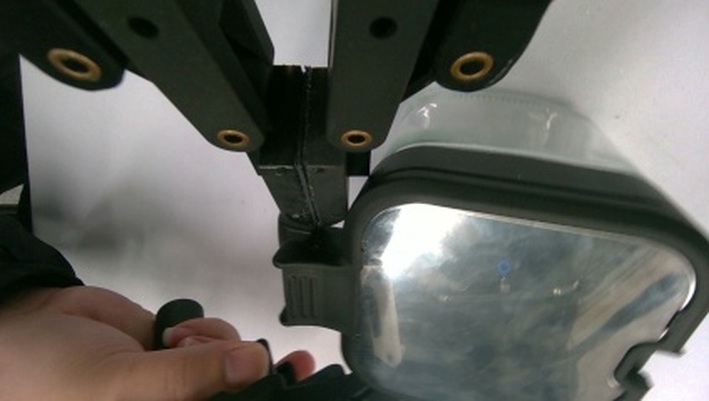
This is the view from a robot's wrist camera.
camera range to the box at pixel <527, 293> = 8.3 centimetres
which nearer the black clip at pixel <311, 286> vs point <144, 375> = The black clip at pixel <311, 286>
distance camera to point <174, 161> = 20.0 centimetres
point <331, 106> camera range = 6.5 centimetres
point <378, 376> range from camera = 11.2 centimetres
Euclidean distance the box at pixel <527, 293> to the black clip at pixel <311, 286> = 5.1 centimetres
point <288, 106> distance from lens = 8.3 centimetres
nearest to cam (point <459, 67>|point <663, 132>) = Point <459, 67>
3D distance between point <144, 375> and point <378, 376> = 8.1 centimetres
